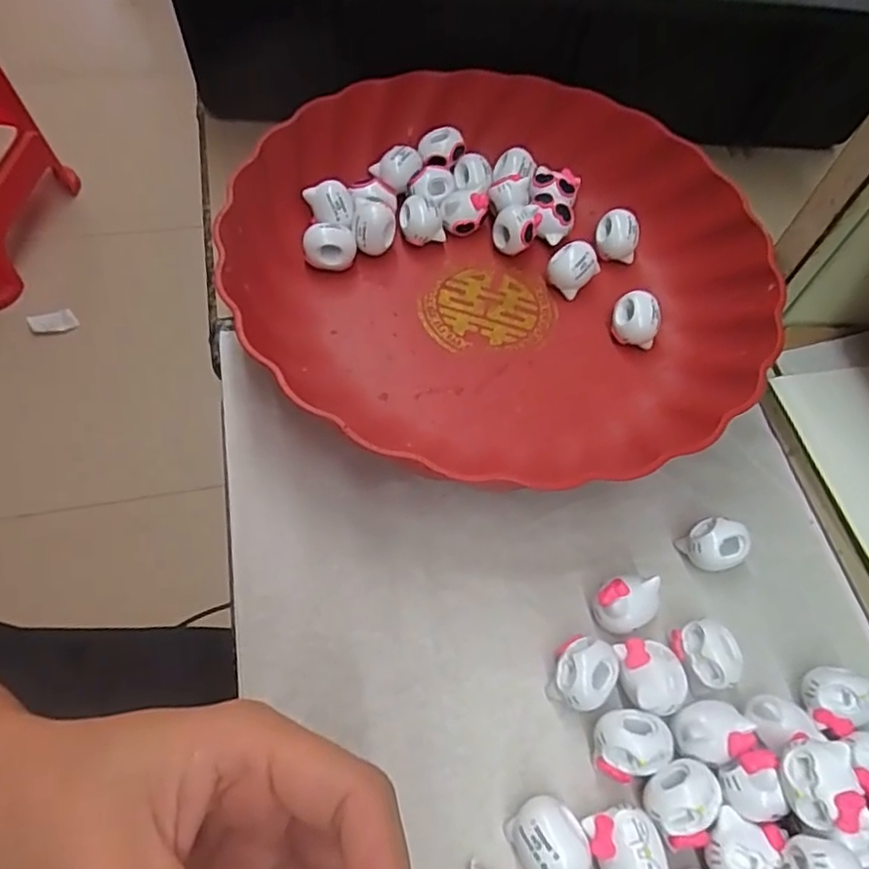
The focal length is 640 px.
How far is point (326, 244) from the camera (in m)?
0.313
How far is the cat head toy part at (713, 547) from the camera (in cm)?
26.2
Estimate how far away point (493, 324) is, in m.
0.280
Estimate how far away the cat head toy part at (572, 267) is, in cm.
32.5
